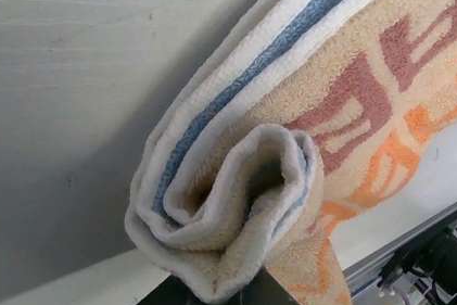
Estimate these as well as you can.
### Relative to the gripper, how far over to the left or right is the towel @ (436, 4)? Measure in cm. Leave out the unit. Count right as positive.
6.1

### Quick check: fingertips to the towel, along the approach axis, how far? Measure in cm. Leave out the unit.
3.3

